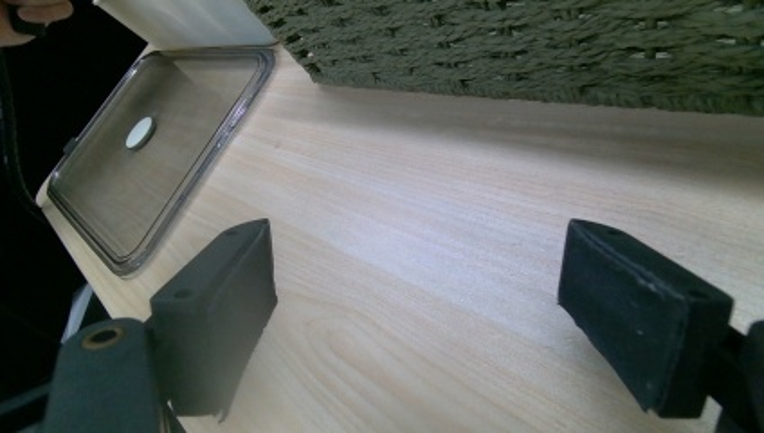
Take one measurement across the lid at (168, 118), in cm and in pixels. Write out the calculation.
True size: about 20.4 cm
Opposite edges: (84, 236), (219, 49)
Size in the image = sqrt((219 - 84)^2 + (236 - 49)^2) = 231 px
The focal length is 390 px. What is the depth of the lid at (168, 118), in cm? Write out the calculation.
Distance = focal length * true size / size in the image = 390 * 20.4 / 231 = 34.4 cm
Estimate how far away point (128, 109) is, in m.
0.436
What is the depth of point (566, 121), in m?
0.152
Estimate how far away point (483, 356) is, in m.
0.130
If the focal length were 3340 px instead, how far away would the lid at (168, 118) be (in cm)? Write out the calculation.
Distance = focal length * true size / size in the image = 3340 * 20.4 / 231 = 295.0 cm
